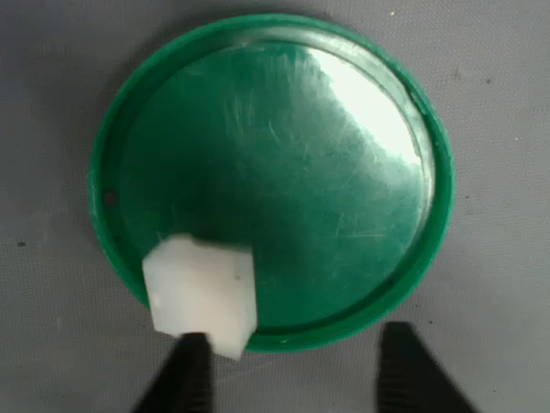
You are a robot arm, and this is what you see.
Query: Distance of the point at (200, 293) from the lens? Report lengths in m.
Result: 0.136 metres
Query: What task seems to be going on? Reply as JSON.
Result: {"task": "possibly picking up or placing a white blocky object at a round green lid or dish", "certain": false}
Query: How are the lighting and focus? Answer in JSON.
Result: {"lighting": "bright glare on the upper right of the green surface, dimmer elsewhere", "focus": "somewhat soft, with the gripper fingers blurry"}
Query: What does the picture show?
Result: A white blocky object rests on the edge of a round green lid or dish on a grey surface, with dark gripper fingers at the bottom of the view.
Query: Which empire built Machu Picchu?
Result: The Inca Empire
Query: Estimate how far from the lens the green lid at (275, 173) is. Report lengths in m.
Result: 0.143 metres
Query: What's the distance from my viewpoint to point (120, 44)? Report lengths in m.
Result: 0.132 metres
